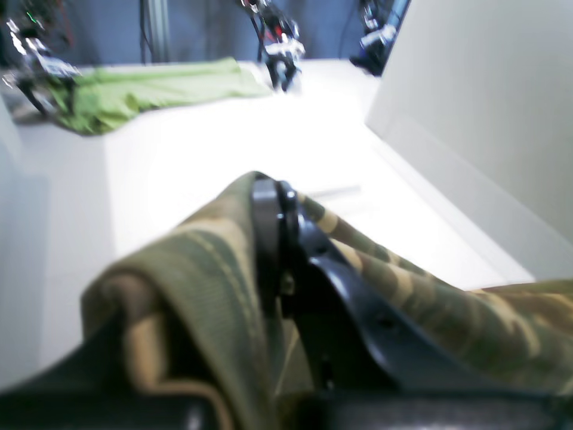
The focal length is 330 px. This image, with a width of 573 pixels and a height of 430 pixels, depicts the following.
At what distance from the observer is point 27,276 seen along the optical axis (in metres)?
0.463

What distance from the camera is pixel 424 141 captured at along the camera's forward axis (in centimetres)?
79.1

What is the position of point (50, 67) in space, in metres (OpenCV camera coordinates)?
(-0.514, -0.322, 0.664)

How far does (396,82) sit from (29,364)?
910mm

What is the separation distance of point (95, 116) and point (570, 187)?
0.947m

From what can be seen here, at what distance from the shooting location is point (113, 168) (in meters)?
0.646

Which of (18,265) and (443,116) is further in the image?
(443,116)

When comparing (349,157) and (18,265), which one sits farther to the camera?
(349,157)

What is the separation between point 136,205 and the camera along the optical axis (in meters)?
0.593

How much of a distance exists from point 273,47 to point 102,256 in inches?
28.25

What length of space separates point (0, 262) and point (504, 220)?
0.898m

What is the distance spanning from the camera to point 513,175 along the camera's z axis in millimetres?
656

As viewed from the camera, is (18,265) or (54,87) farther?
(54,87)

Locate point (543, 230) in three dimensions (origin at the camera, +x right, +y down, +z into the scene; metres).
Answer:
(0.472, 0.029, 0.632)

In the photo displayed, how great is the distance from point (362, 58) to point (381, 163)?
0.584 metres

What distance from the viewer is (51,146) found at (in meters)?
0.653

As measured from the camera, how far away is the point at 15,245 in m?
0.490

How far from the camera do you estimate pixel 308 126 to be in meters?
0.848

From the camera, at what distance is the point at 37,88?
0.669 m

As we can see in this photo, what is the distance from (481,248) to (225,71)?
80.5cm

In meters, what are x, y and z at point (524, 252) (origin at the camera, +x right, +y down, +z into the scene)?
(0.457, 0.073, 0.658)
